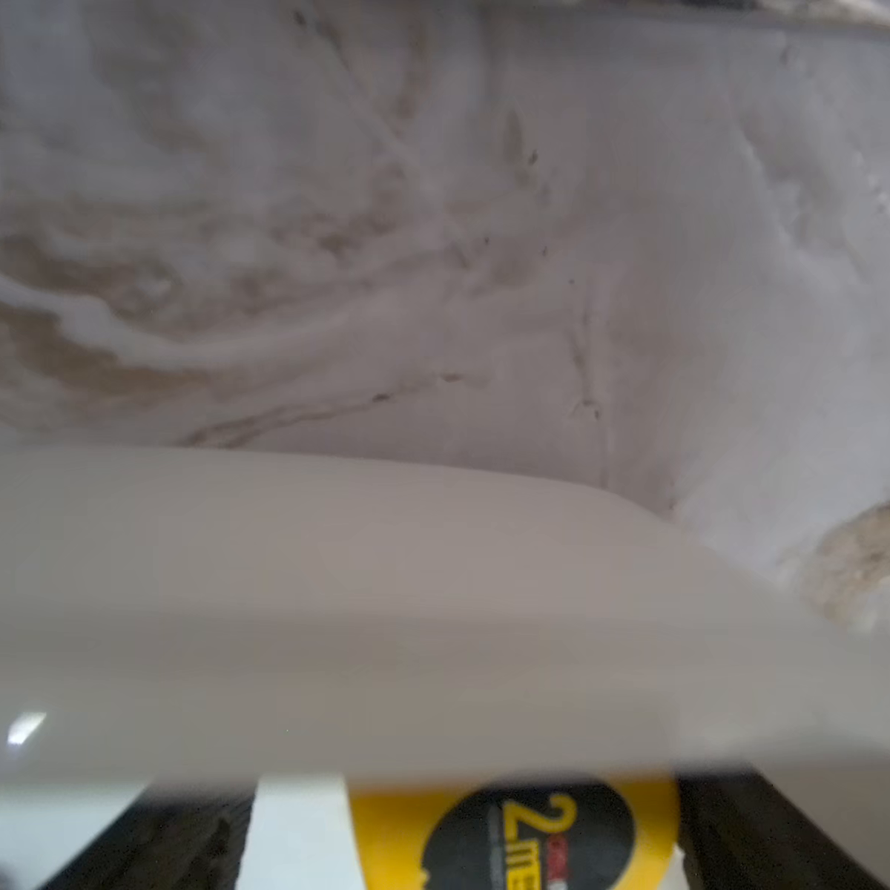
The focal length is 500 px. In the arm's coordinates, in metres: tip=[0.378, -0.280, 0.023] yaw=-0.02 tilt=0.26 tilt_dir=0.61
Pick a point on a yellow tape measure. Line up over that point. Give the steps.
Yellow tape measure: pixel (515, 836)
Going straight down, the gripper lands at: (459, 745)
Offset right in the picture: about 0.003 m
Offset up in the picture: about 0.007 m (as if seen from straight overhead; perspective puts the point's pixel below the landing spot)
Picture right, in the arm's axes = (cos(yaw), sin(yaw)) = (cos(-0.02), sin(-0.02)) = (1.000, -0.020)
Picture up, in the arm's axes = (-sin(yaw), cos(yaw)) = (0.020, 1.000)
Move = offset right * picture right + offset up * picture up = 0.003 * (1.000, -0.020) + 0.007 * (0.020, 1.000) = (0.003, 0.007) m
New position = tip + move = (0.378, -0.280) + (0.003, 0.007) = (0.381, -0.273) m
Distance to move = sqrt(0.003^2 + 0.007^2) = 0.008 m
Already lined up (within 0.02 m)? 0.008 < 0.02, so yes
